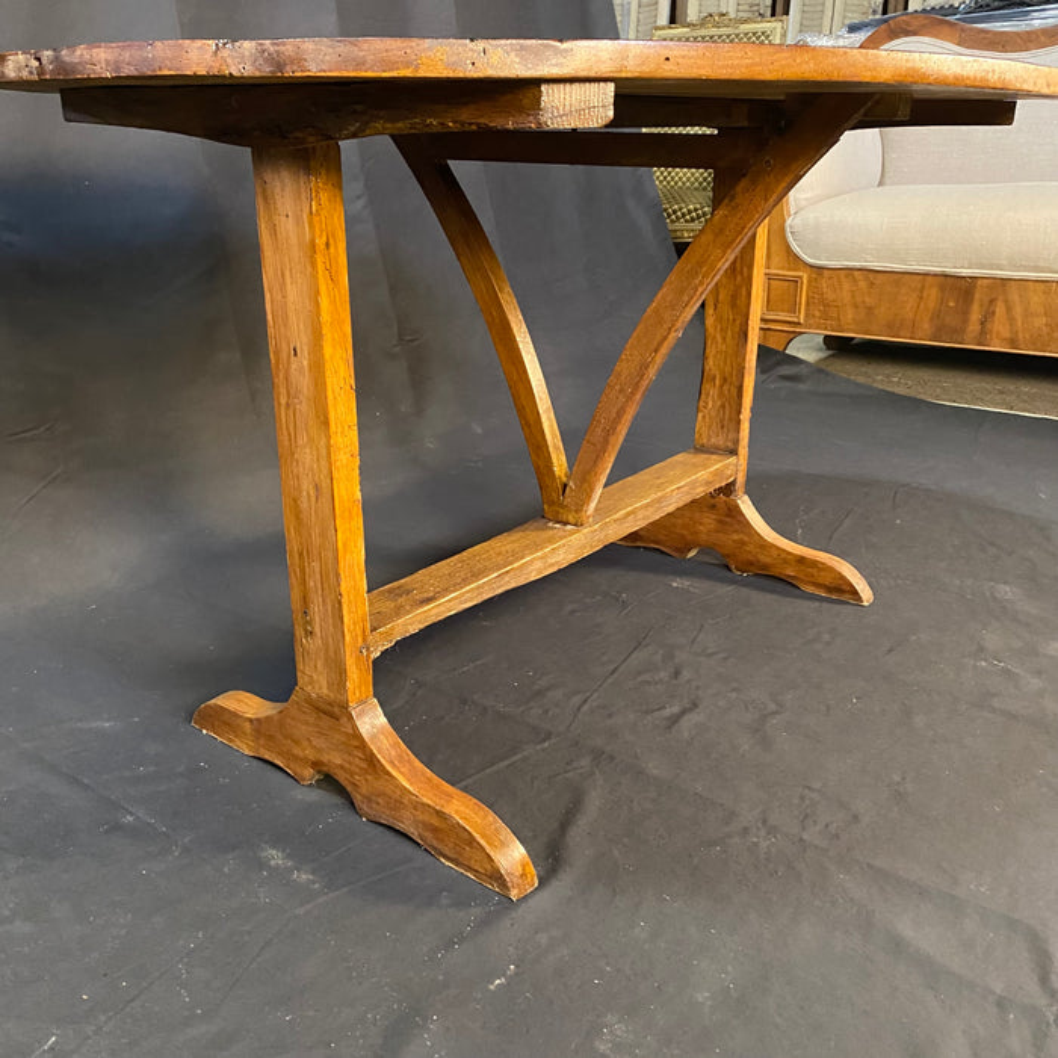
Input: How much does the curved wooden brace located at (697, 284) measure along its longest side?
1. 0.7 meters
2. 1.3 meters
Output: 1
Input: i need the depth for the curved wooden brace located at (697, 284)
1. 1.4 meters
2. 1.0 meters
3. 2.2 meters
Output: 3
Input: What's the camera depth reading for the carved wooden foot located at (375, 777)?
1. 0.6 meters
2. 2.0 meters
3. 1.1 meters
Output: 2
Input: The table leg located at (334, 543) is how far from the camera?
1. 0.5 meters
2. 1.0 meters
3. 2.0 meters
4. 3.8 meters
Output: 3
